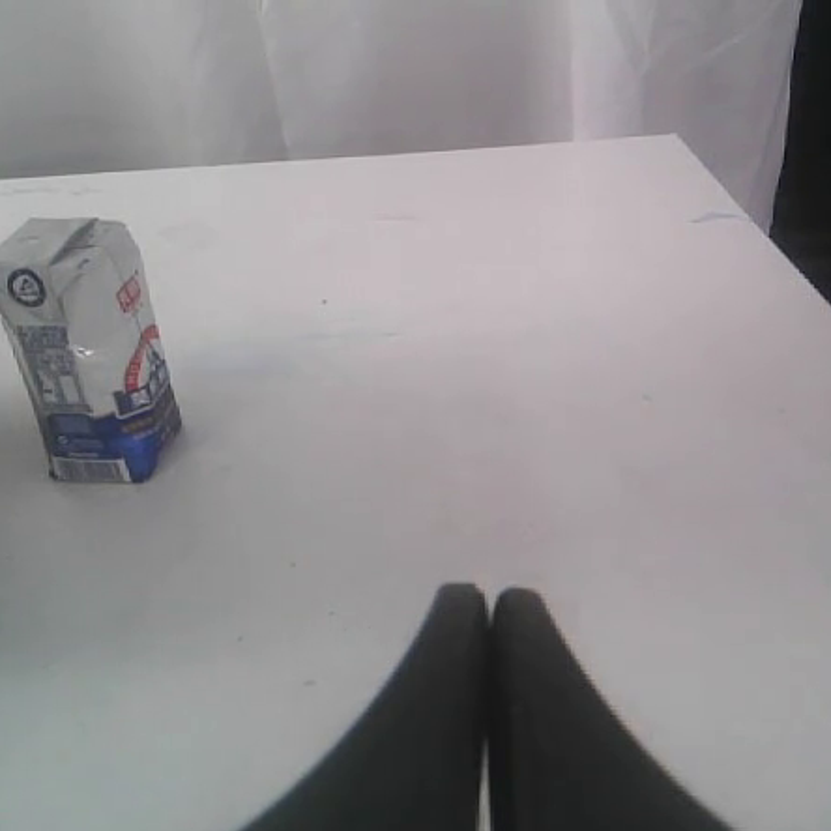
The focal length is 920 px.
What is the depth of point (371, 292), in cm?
53.2
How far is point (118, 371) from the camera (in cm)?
37.4
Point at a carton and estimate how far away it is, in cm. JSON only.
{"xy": [79, 356], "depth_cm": 36.4}
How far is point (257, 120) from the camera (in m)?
0.78
